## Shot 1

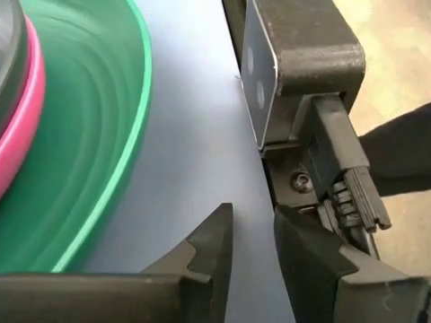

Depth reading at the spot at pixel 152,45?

17.9 cm

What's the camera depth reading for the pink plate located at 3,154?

9.4 cm

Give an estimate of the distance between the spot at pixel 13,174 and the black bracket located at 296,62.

10.0 cm

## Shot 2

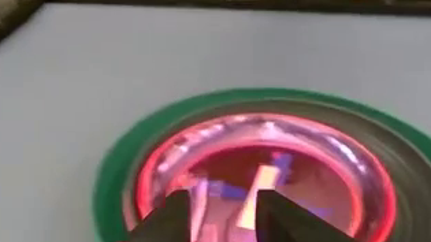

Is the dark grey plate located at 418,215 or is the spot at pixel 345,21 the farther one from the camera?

The spot at pixel 345,21

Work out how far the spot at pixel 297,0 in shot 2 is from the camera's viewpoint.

65.8 cm

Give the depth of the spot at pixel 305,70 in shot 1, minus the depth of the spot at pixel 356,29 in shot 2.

-53.3 cm

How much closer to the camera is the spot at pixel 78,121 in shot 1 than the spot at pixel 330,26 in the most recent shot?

47.6 cm

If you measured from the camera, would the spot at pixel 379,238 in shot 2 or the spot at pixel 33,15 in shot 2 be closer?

The spot at pixel 379,238 in shot 2

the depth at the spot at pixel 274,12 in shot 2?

65.9 cm

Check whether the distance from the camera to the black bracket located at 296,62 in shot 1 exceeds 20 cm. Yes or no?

No

